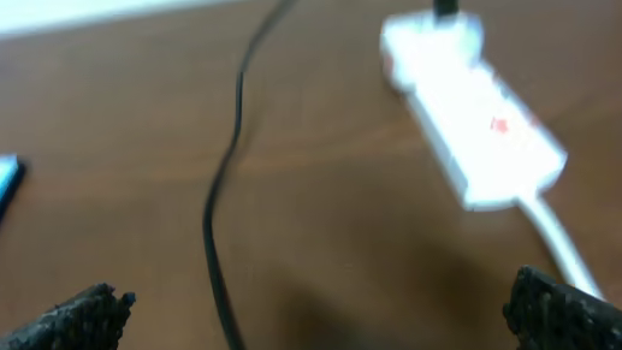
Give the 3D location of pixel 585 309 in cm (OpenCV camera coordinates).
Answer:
(5.2, 2.5, 7.4)

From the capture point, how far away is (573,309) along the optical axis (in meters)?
0.08

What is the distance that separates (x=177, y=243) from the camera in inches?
9.85

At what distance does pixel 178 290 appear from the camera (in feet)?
0.74

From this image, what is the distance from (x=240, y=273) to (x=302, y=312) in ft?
0.15

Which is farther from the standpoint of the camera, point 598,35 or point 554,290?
point 598,35

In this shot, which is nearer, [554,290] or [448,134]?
[554,290]

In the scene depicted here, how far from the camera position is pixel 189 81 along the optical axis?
0.39 metres

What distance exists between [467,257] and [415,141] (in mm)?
102

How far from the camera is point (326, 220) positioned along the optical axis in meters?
0.25

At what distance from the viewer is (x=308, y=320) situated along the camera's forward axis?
0.21m

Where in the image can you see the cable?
[209,211]

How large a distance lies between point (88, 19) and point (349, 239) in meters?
0.50

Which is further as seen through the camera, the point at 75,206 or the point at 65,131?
the point at 65,131

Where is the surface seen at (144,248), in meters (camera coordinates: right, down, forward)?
(-0.107, 0.047, 0.250)

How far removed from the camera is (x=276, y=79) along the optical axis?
1.225ft

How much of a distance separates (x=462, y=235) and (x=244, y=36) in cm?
32.9

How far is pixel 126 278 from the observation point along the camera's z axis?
0.771ft
